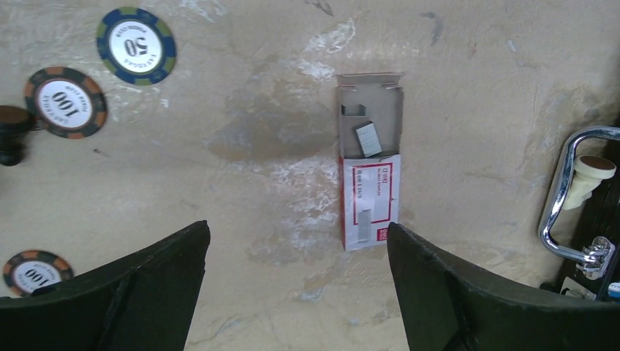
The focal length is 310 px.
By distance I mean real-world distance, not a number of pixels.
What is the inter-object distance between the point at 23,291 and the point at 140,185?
112mm

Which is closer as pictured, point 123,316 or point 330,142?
point 123,316

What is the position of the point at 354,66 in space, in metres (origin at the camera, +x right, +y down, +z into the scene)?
(0.024, -0.069, 0.192)

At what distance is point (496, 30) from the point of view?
19.7 cm

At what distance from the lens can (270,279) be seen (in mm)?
238

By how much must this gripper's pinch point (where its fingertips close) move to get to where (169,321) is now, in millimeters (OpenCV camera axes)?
(-42, 25, -42)

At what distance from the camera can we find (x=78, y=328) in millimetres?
65

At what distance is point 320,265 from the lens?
240 mm

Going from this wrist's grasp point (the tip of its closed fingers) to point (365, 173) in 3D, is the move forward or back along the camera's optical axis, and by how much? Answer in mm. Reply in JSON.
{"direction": "forward", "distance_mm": 57}

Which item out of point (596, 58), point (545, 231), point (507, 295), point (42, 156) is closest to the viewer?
point (507, 295)

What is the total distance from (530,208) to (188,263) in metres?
0.257

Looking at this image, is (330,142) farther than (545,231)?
No

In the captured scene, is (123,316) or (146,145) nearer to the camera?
(123,316)

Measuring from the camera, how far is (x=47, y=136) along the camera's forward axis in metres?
0.181

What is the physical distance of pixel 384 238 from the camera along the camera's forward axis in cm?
22.4

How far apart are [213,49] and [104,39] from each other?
5.6 cm

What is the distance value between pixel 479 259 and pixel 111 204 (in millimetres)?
279

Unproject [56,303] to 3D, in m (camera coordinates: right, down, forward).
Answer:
(-0.050, 0.024, 0.060)

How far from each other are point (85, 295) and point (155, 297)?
30mm

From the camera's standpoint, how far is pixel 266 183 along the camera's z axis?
211mm

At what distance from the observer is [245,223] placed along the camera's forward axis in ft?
0.717

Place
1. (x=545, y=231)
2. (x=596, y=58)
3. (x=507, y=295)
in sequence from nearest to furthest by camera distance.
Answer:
(x=507, y=295) → (x=596, y=58) → (x=545, y=231)

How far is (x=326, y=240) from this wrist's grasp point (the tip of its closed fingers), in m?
0.089

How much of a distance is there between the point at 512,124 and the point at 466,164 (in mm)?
42

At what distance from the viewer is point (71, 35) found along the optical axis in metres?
0.166

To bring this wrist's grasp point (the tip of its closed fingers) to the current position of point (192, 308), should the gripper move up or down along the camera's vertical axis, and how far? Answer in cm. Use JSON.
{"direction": "down", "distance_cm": 2.9}

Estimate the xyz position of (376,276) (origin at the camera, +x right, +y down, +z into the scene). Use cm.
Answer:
(5.0, 7.8, 25.1)
